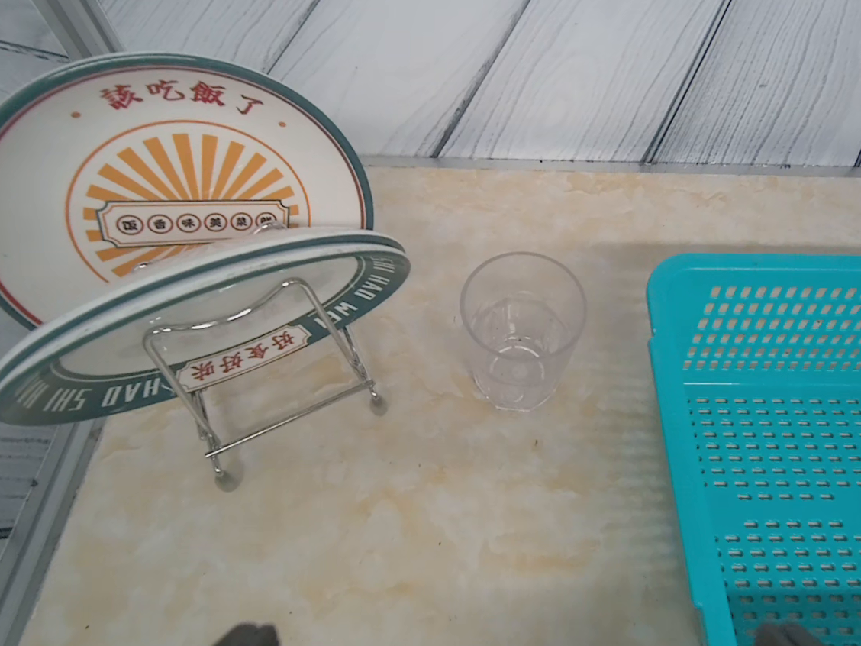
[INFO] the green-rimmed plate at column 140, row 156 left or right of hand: Left.
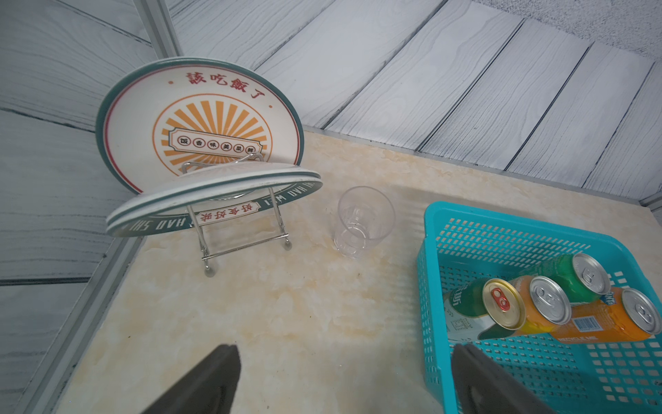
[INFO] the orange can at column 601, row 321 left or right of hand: Right.
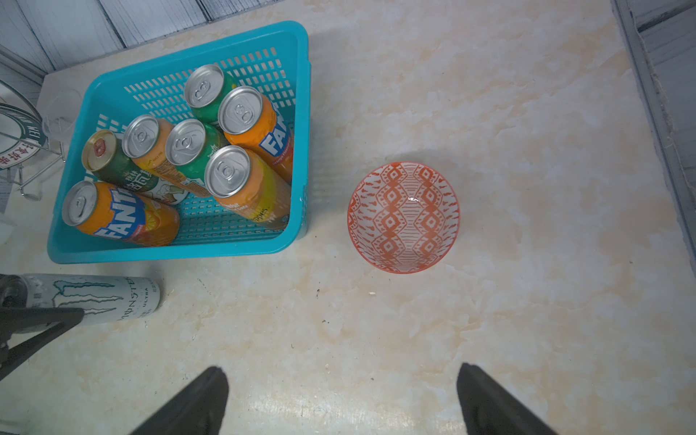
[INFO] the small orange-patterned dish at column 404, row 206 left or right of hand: Right.
